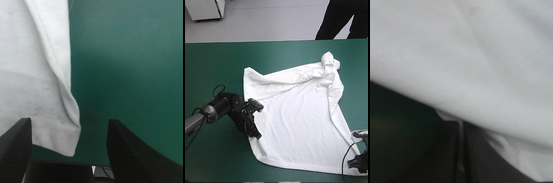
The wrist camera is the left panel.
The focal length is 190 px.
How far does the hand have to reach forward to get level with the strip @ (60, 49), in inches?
0.6 in.
